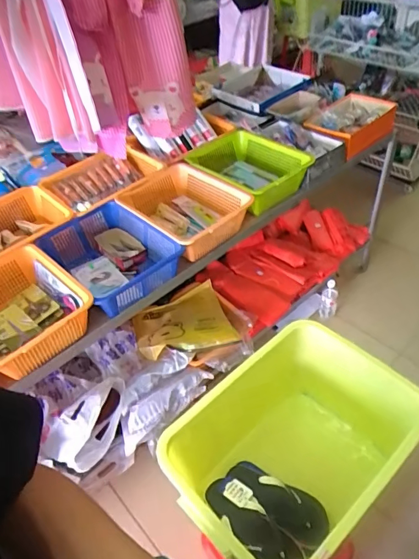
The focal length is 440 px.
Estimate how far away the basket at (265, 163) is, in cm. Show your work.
Endpoints: (217, 137), (290, 196)
Actual size ~ 32.4 cm
Size in the image = sqrt((290 - 217)**2 + (196 - 137)**2) = 94 px
Distance from the camera = focal length * actual size / size in the image = 440 * 32.4 / 94 = 151.7 cm
